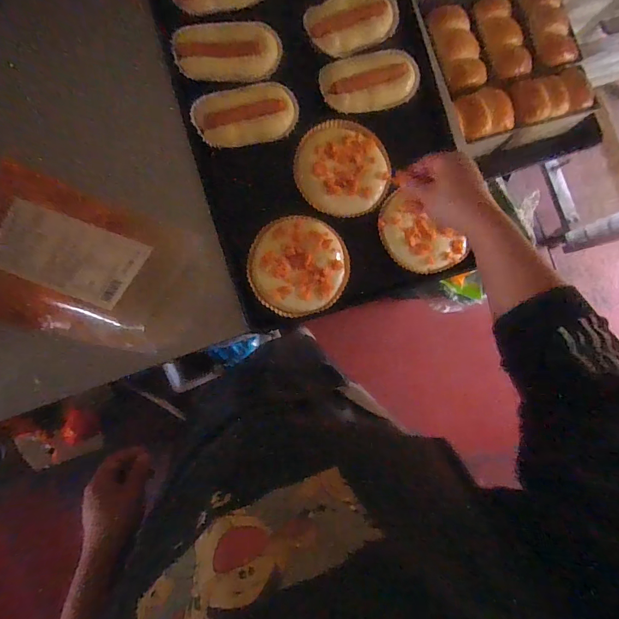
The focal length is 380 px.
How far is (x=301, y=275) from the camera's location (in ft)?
1.885

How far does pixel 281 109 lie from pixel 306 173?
10.3cm

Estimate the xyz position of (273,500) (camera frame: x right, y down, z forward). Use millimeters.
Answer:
(-25, 136, 273)

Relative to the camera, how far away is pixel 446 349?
1176mm

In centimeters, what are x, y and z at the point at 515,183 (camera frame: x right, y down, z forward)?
(91.9, -56.5, 167.0)

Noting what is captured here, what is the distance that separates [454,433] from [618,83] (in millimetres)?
1897

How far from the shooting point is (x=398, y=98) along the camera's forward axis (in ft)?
1.991

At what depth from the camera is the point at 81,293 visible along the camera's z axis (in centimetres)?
47.1

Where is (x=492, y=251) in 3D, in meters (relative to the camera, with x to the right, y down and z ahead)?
(0.211, -0.067, 0.433)

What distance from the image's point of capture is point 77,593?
420 millimetres

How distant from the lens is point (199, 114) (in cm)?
56.8

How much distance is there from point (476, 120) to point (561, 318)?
631 mm

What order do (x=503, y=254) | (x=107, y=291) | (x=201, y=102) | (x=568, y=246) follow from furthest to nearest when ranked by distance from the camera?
(x=568, y=246) > (x=201, y=102) > (x=107, y=291) > (x=503, y=254)

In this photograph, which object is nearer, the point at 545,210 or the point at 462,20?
the point at 462,20

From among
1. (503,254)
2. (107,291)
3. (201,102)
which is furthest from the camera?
(201,102)

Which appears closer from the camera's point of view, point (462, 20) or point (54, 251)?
point (54, 251)

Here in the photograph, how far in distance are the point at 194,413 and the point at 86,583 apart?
22.0 cm

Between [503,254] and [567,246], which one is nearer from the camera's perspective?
[503,254]

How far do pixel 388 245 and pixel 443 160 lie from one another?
156 millimetres

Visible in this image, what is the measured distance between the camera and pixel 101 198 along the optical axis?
0.583 meters

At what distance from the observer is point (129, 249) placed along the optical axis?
48.1cm

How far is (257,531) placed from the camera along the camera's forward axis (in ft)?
0.823

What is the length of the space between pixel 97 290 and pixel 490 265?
0.473 meters
